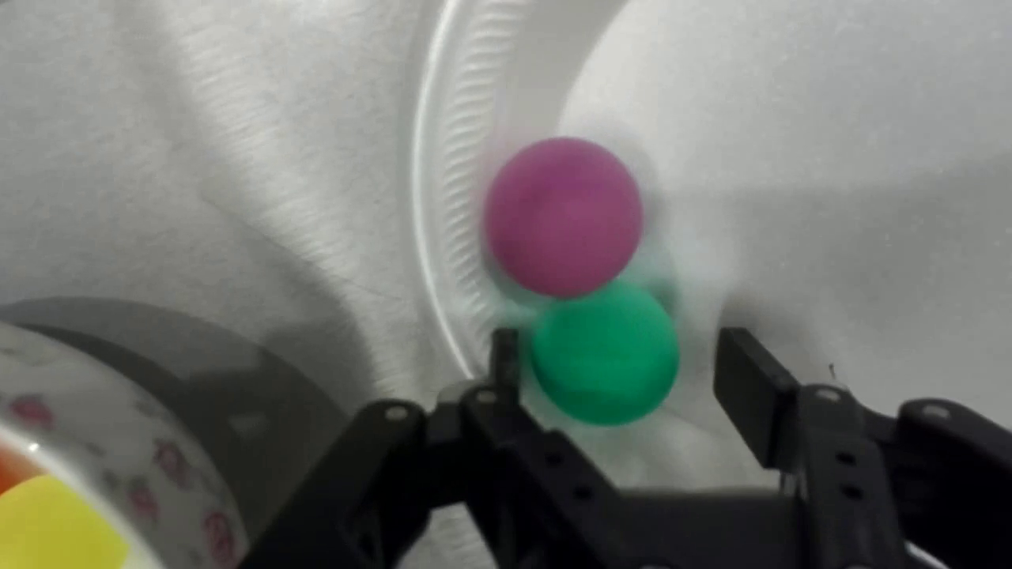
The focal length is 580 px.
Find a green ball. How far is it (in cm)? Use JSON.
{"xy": [605, 371], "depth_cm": 15.1}
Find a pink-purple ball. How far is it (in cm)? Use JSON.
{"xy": [563, 216], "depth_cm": 13.8}
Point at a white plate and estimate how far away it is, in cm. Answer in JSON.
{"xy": [454, 197], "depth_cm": 16.4}
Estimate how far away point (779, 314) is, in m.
0.183
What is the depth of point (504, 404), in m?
0.121
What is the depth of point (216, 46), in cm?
16.4
